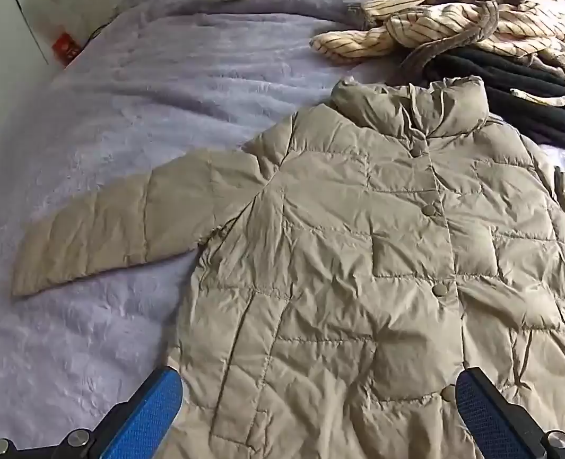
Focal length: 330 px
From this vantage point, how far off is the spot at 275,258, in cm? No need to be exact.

34 cm or so.

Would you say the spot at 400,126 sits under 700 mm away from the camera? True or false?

True

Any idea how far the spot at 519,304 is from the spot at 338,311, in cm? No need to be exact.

It's about 19 cm.

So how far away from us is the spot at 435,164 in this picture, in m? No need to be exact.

0.37 m, roughly.

